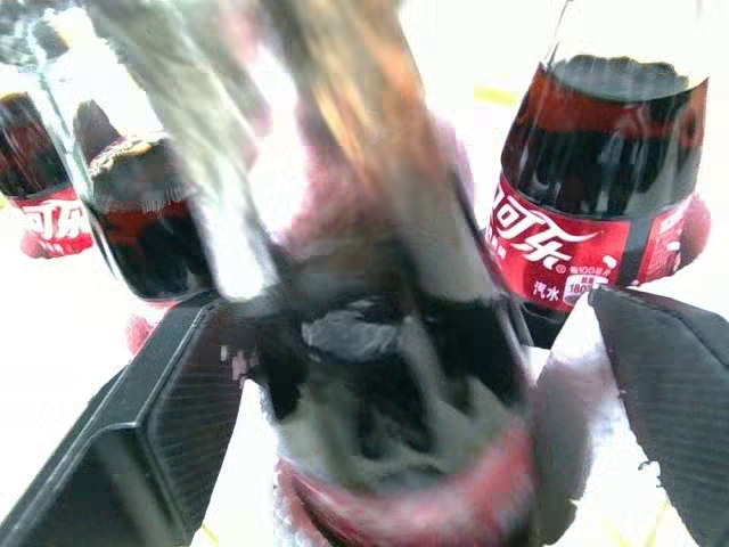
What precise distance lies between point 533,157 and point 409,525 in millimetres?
96

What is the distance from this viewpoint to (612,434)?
98 millimetres

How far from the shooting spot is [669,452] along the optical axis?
0.234 ft

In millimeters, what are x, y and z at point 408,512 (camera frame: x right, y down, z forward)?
(9, 43, 80)

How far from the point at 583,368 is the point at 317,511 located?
6.1 cm

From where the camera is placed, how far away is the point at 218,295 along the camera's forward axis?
82 mm

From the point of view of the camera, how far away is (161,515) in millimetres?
63

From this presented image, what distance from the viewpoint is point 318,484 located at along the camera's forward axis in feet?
0.268

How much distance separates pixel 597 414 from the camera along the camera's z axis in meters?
0.094

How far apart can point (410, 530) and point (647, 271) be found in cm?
9.7

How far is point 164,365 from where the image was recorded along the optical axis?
0.217 feet

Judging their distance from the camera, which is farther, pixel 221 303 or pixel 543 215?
pixel 543 215

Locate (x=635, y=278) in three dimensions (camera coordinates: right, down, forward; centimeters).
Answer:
(7.8, 0.2, 12.7)

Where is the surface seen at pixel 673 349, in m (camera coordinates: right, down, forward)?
(0.051, 0.012, 0.072)

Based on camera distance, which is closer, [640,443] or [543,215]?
[640,443]

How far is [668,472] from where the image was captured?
71 mm

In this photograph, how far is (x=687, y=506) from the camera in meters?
0.067

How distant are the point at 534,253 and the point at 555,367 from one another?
46 millimetres

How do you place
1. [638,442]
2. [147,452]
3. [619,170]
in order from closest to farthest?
[147,452], [638,442], [619,170]

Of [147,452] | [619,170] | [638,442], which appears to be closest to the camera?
[147,452]

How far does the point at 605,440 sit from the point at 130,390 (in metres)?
0.093

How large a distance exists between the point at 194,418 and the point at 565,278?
0.348 feet
